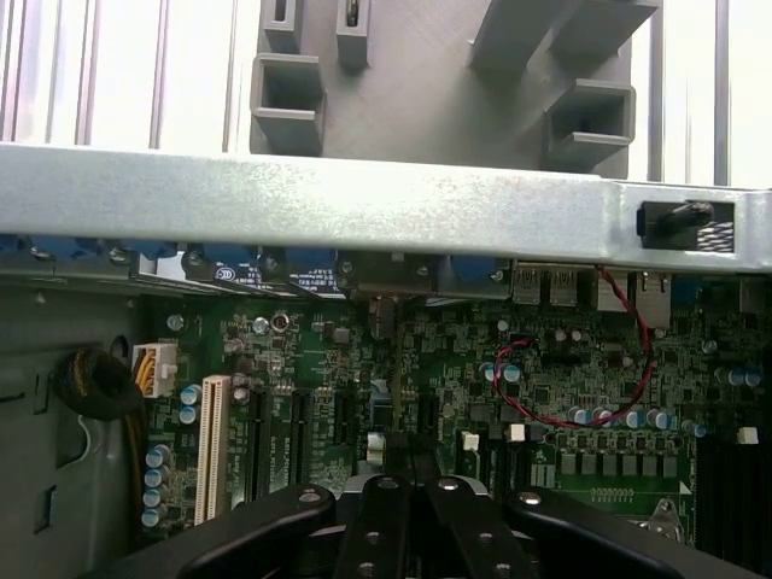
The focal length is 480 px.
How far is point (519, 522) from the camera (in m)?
0.097
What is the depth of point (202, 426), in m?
0.221
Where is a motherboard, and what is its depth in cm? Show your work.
Pixel: (322, 386)
Opposite edges: (148, 410), (759, 412)
Size in the image = sqrt((759 - 148)^2 + (412 - 410)^2) = 611 px
True size ≈ 30.8 cm
Distance from the camera = focal length * true size / size in the image = 480 * 30.8 / 611 = 24.2 cm
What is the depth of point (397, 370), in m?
0.233
